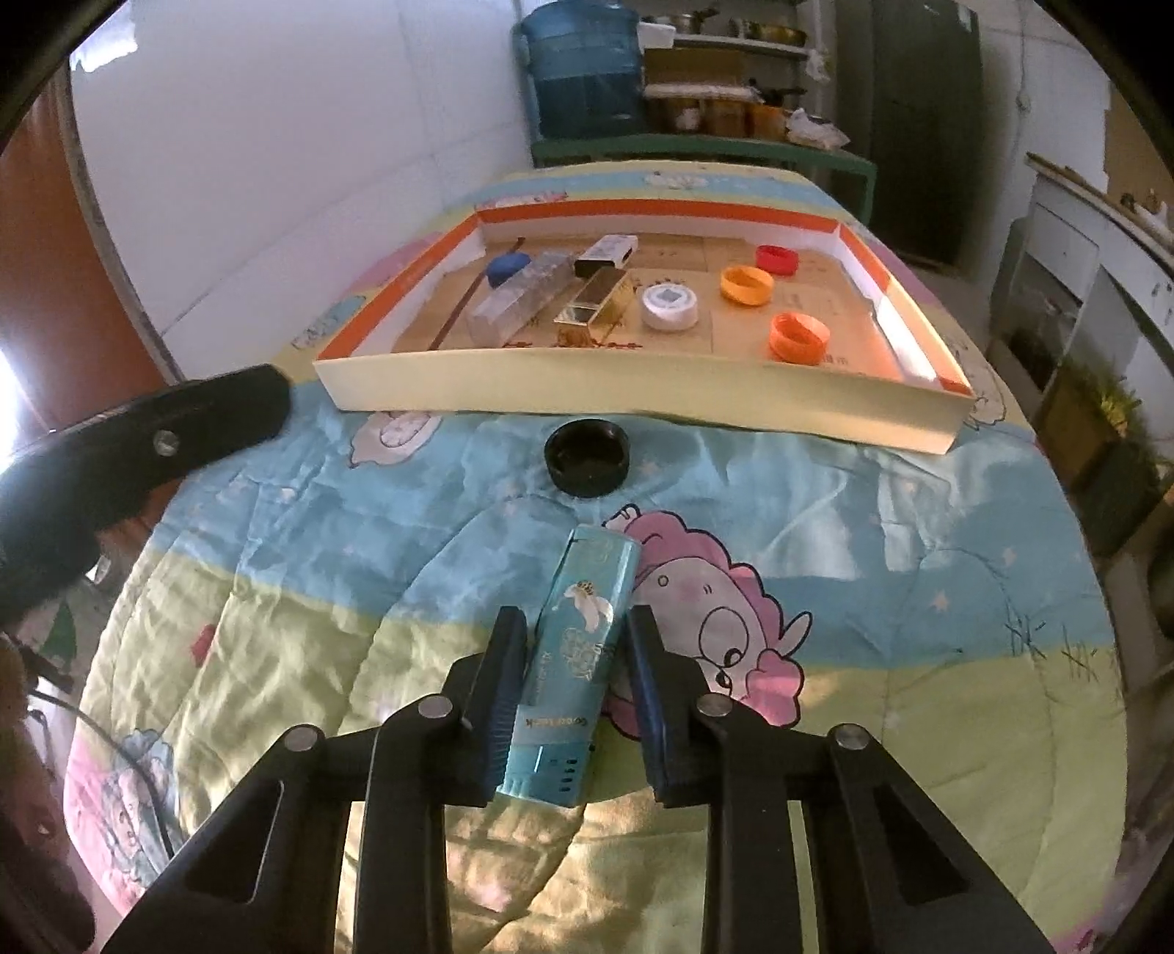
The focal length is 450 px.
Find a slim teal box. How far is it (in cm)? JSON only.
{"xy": [580, 621], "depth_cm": 11.8}
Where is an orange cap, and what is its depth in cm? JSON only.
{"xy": [797, 339], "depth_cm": 19.8}
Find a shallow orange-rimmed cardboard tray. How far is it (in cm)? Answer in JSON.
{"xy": [890, 385], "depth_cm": 13.4}
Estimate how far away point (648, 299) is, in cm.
21.2
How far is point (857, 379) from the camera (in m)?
0.137
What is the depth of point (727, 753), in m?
0.064
